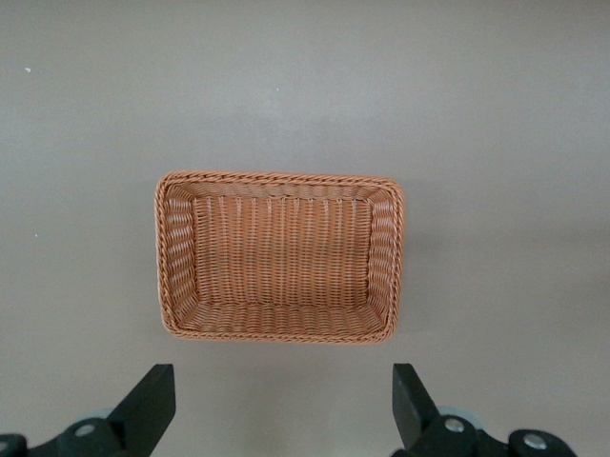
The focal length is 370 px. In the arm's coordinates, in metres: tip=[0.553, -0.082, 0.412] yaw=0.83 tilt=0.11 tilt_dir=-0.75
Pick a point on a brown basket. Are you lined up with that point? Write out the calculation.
Brown basket: at (276, 178)
Going straight down, the gripper lands at: (301, 220)
Error right in the image ≈ -0.030 m
Error up in the image ≈ 0.067 m
Image right, in the arm's axes = (cos(yaw), sin(yaw)) = (cos(0.83), sin(0.83)) = (0.675, 0.738)
Image up, in the arm's axes = (-sin(yaw), cos(yaw)) = (-0.738, 0.675)
Move = error right × image right + error up × image up = -0.030 × (0.675, 0.738) + 0.067 × (-0.738, 0.675) = (-0.070, 0.023) m
Goal = tip + move = (0.553, -0.082) + (-0.070, 0.023) = (0.483, -0.059) m
Length of the move = √((-0.070)² + 0.023²) = 0.074 m
Lined up (within 0.02 m)? 0.074 ≥ 0.02, so no
